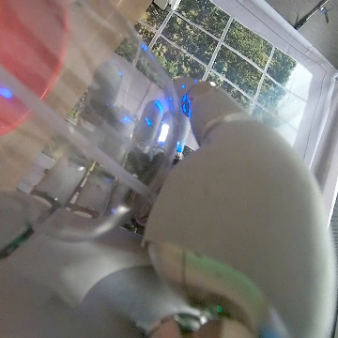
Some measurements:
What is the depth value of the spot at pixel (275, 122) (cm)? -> 78.7
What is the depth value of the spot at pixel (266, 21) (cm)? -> 86.6
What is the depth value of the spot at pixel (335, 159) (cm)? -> 81.9
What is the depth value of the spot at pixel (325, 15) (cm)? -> 164.5
